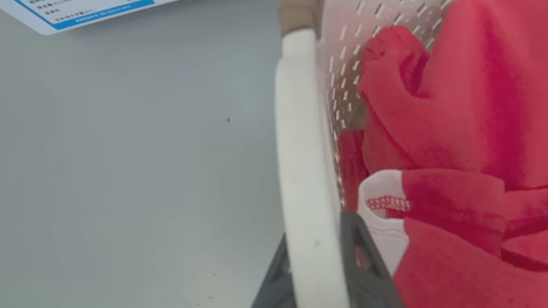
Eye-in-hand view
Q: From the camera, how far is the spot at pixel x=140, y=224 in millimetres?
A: About 251 millimetres.
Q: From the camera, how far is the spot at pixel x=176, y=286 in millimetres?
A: About 242 millimetres.
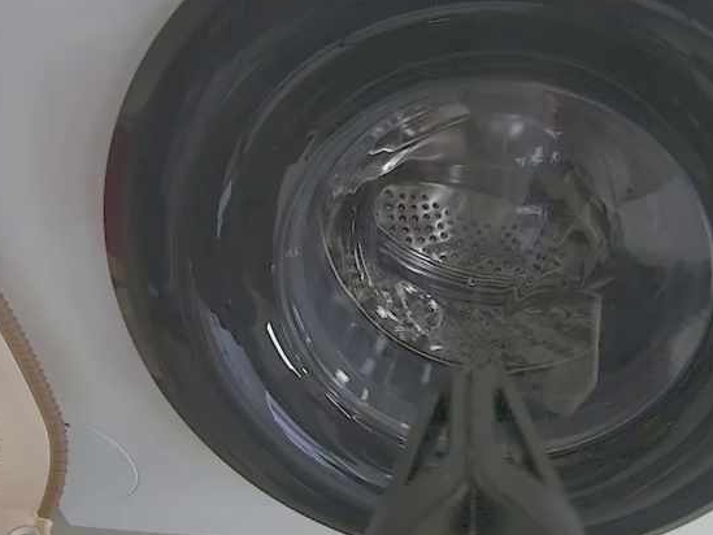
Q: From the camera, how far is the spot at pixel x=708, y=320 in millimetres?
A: About 384 millimetres.
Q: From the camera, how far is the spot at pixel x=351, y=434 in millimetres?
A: About 491 millimetres.
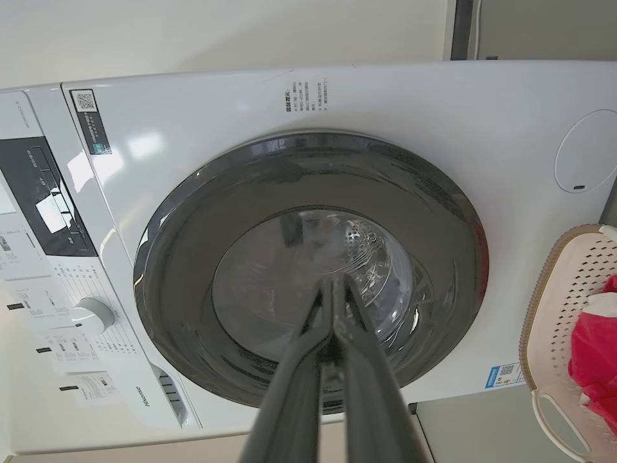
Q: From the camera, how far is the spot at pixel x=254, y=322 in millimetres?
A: About 491 millimetres.
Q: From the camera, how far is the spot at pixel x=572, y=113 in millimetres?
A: About 342 millimetres.
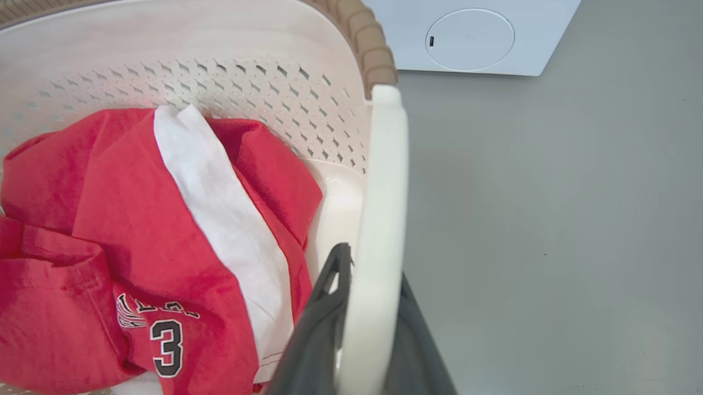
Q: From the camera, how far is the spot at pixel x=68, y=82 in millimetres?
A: About 180 millimetres.
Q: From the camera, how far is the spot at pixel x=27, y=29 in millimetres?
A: About 150 millimetres.
